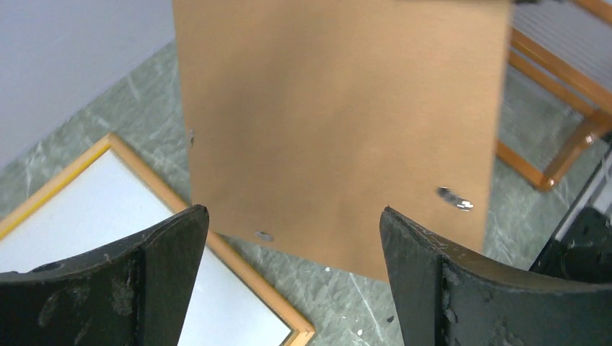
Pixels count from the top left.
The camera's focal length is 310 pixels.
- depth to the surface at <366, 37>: 8.5 inches
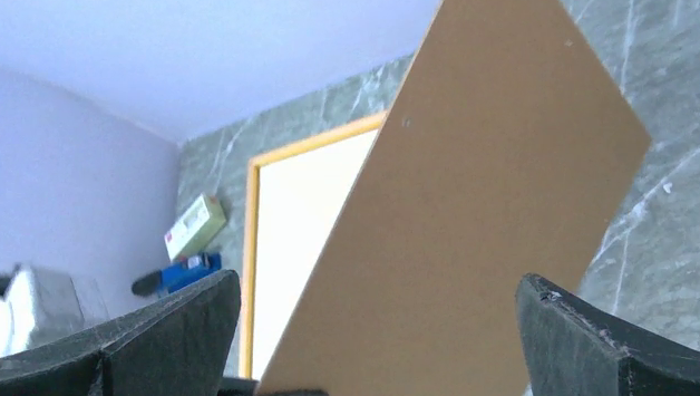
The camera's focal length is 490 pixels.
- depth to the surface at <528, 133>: 12.5 inches
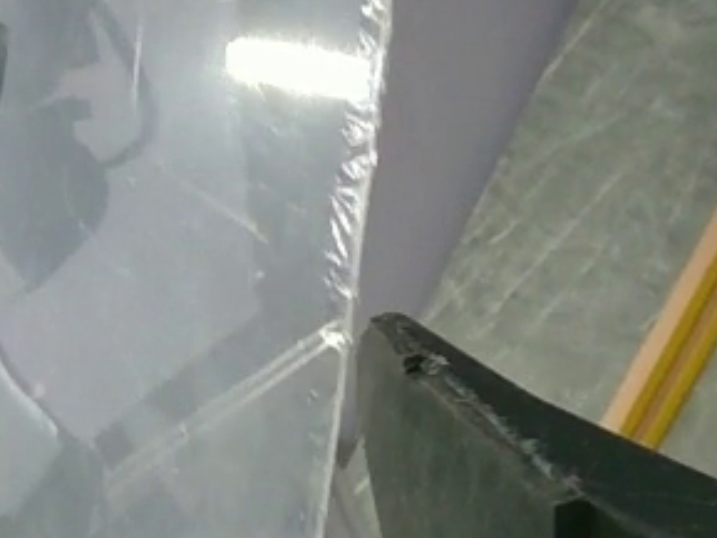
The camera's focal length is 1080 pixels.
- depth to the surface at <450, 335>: 31.1 inches
